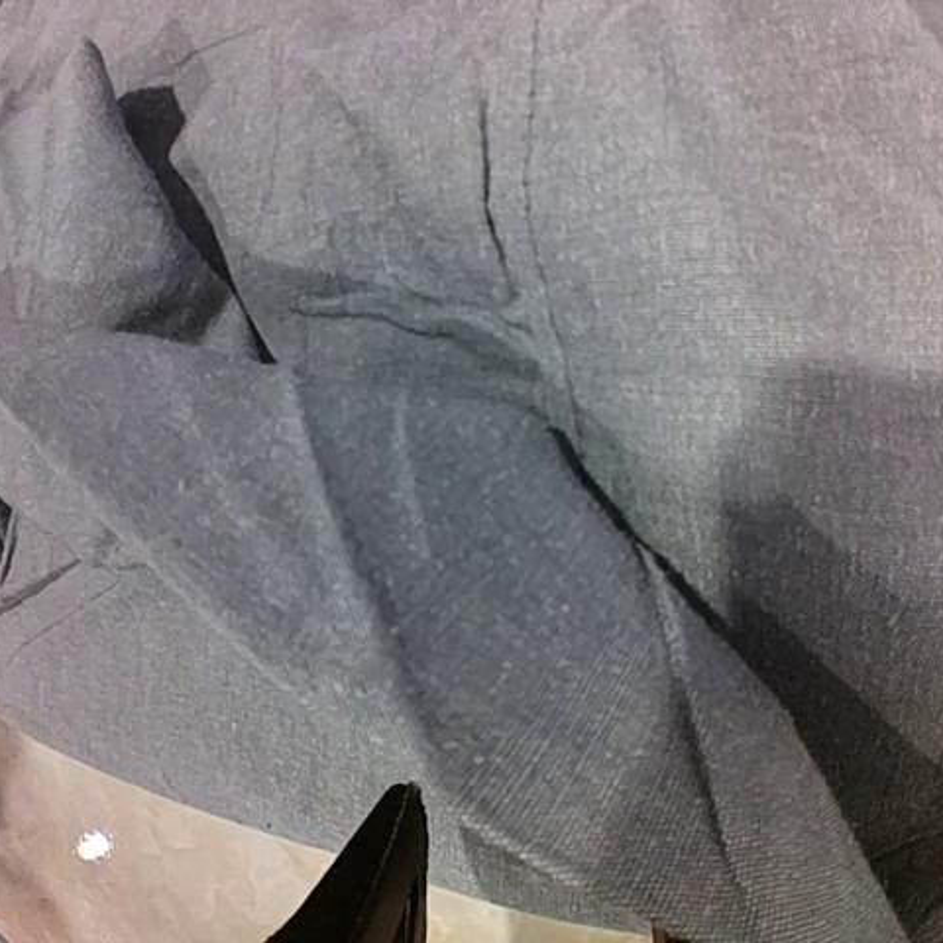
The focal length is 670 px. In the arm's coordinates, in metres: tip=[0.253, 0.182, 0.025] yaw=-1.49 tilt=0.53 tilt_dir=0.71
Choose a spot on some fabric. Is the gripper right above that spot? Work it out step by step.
Fabric: at (545, 494)
Where the gripper would land: (560, 778)
Offset right in the picture ≈ -0.001 m
Offset up in the picture ≈ 0.049 m
Picture right, in the arm's axes = (cos(yaw), sin(yaw)) = (cos(-1.49), sin(-1.49)) = (0.081, -0.997)
Picture up, in the arm's axes = (-sin(yaw), cos(yaw)) = (0.997, 0.081)
Move = offset right · picture right + offset up · picture up = -0.001 · (0.081, -0.997) + 0.049 · (0.997, 0.081) = (0.049, 0.005) m
Goal = tip + move = (0.253, 0.182) + (0.049, 0.005) = (0.302, 0.187) m
Length of the move = √(0.049² + 0.005²) = 0.049 m
Lined up (within 0.02 m)? 0.049 ≥ 0.02, so no
